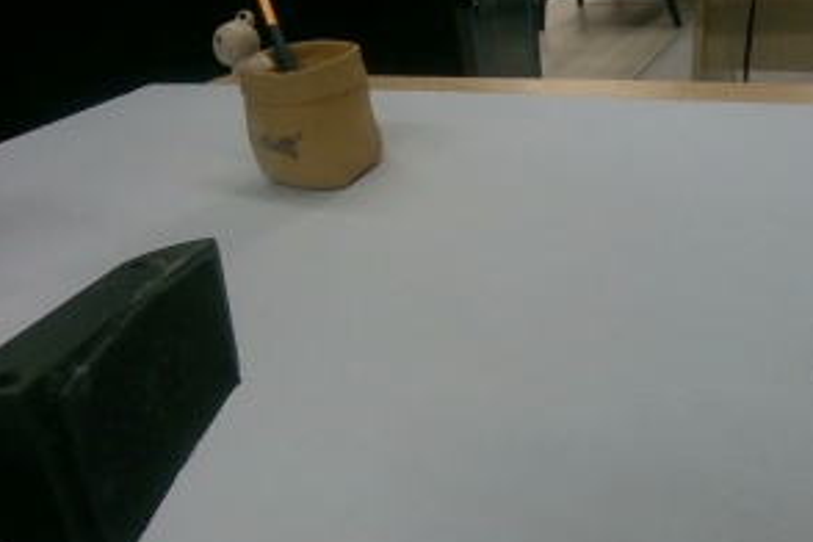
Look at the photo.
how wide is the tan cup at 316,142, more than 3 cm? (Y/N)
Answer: Y.
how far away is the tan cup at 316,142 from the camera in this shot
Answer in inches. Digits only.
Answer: 14.4
